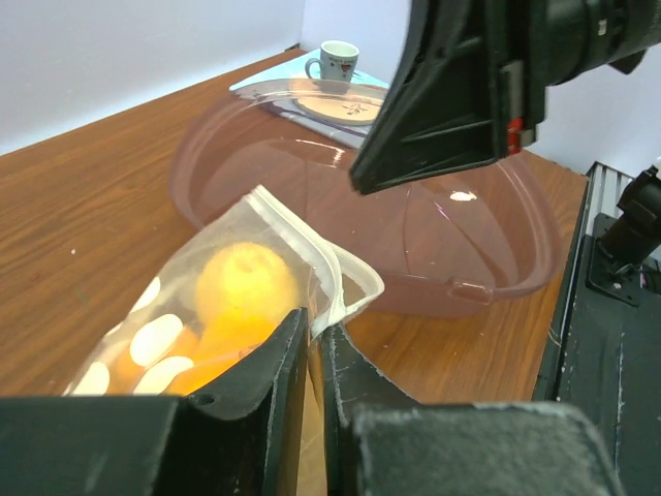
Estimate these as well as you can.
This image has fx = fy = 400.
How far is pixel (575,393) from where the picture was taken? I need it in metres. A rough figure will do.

Around 0.43 metres.

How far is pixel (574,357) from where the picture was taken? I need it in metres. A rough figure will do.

Around 0.47 metres.

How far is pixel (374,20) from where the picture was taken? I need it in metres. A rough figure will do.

Around 0.88 metres.

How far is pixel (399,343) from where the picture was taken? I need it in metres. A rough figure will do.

Around 0.44 metres.

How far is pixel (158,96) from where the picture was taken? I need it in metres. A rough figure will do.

Around 0.70 metres.

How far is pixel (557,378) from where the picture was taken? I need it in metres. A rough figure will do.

Around 0.44 metres.

